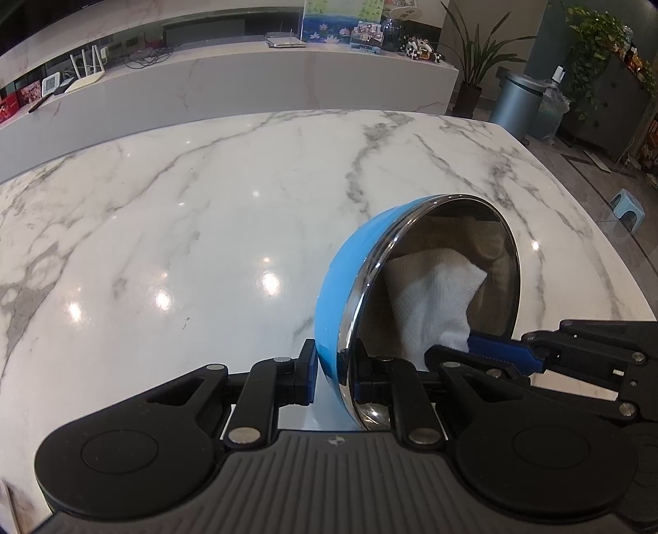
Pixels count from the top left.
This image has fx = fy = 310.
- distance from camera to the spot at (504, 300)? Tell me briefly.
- About 167mm.
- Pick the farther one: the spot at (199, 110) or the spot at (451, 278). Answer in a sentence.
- The spot at (199, 110) is the farther one.
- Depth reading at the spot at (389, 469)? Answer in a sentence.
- It's roughly 50mm from the lens.
